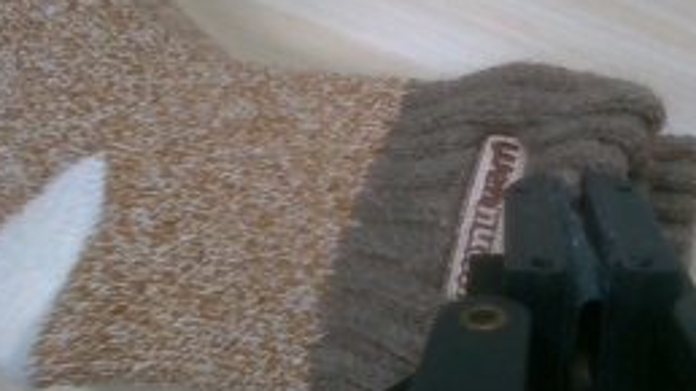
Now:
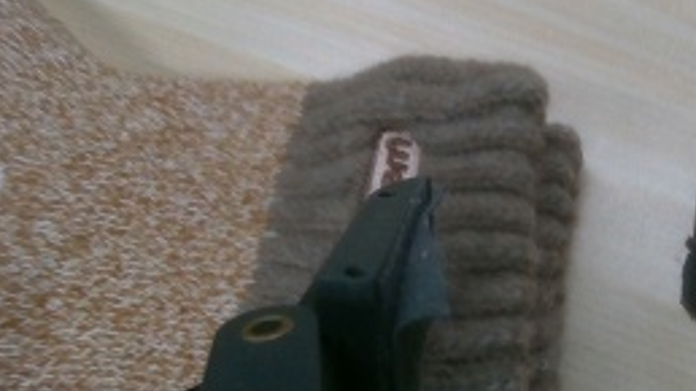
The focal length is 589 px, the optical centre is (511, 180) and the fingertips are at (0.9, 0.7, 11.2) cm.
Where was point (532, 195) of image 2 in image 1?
[649, 200]
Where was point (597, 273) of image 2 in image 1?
out of view
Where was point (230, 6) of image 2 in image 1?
out of view
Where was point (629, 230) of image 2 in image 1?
out of view
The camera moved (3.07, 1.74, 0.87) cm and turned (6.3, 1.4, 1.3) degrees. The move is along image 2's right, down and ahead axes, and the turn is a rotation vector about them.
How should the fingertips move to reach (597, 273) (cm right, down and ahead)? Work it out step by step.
Match in image 1: out of view, so can't triangulate
Depth ≈ 15.2 cm
Right of the camera = (x − centre x) × depth / focal length = (597 − 511) × 15.2 / 589 = 2.2 cm
Down from the camera = (y − centre y) × depth / focal length = (273 − 180) × 15.2 / 589 = 2.4 cm
Offset = (right, down, depth) − fingertips = (2.2, 2.4, 15.2) − (0.9, 0.7, 11.2) = (1.3, 1.7, 4.0) cm
Between the fingers? no
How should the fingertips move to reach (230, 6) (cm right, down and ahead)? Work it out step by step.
Match in image 1: out of view, so can't triangulate
Depth ≈ 20.1 cm
Right of the camera = (x − centre x) × depth / focal length = (230 − 511) × 20.1 / 589 = -9.6 cm
Down from the camera = (y − centre y) × depth / focal length = (6 − 180) × 20.1 / 589 = -5.9 cm
Offset = (right, down, depth) − fingertips = (-9.6, -5.9, 20.1) − (0.9, 0.7, 11.2) = (-10.5, -6.6, 8.9) cm
Between the fingers? no
